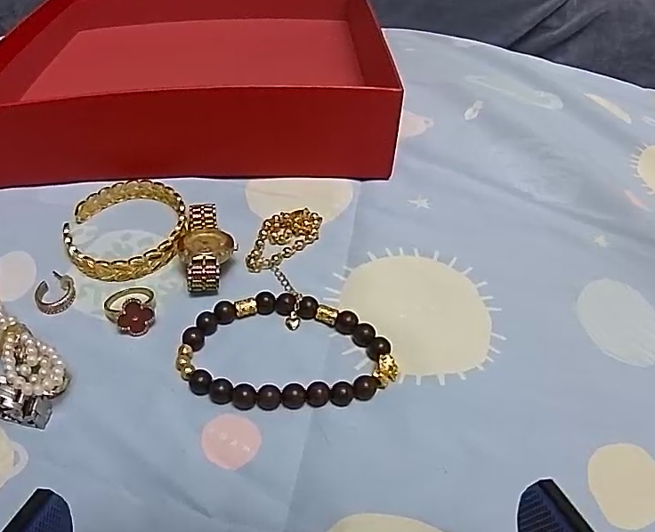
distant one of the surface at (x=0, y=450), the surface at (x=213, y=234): The surface at (x=213, y=234).
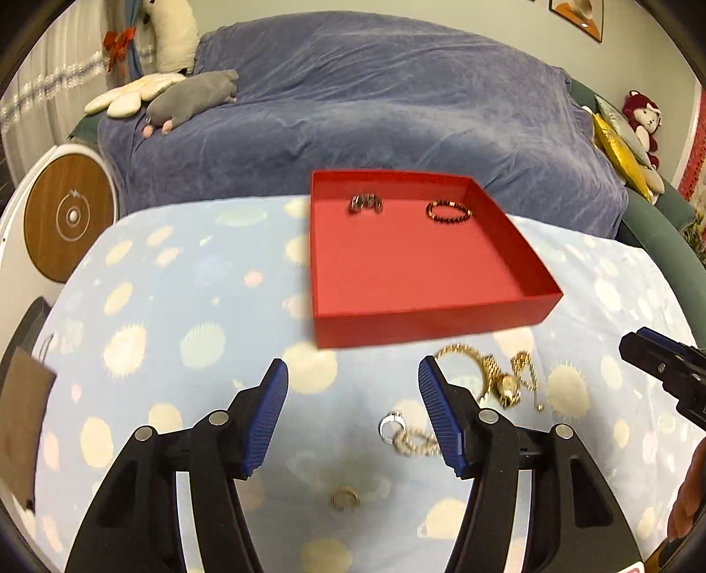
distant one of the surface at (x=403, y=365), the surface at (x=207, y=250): The surface at (x=207, y=250).
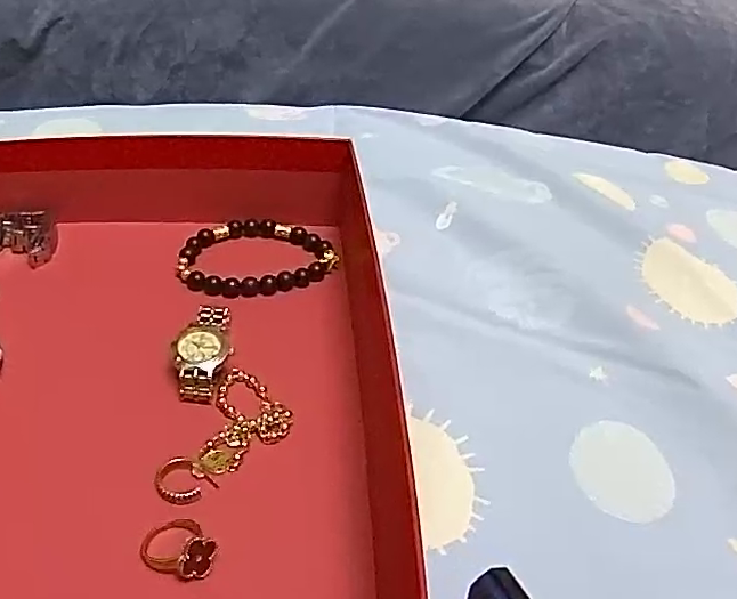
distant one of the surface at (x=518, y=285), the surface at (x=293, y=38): The surface at (x=293, y=38).
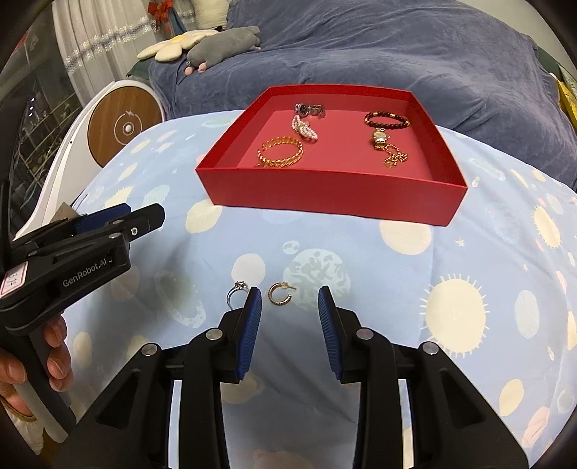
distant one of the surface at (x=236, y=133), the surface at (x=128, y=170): The surface at (x=128, y=170).
